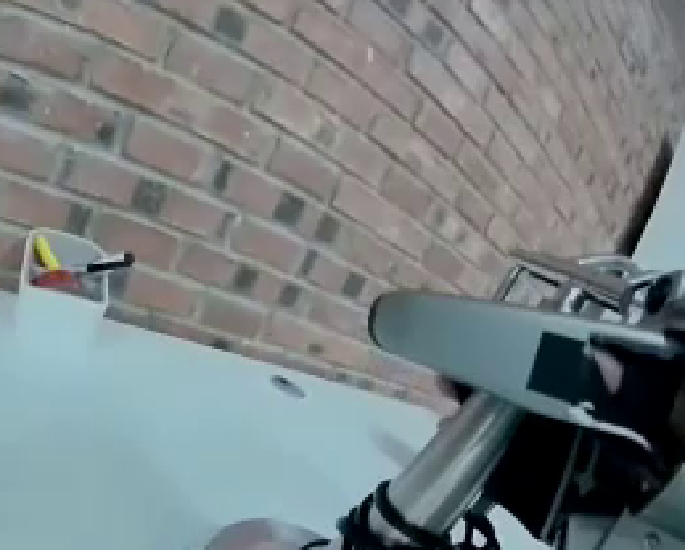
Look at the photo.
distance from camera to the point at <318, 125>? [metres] 0.569 meters.
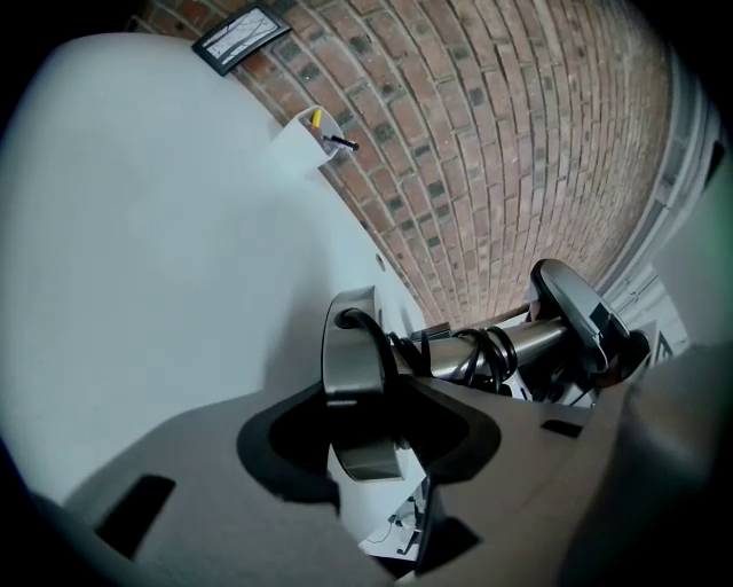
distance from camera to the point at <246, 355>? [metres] 0.110 meters.
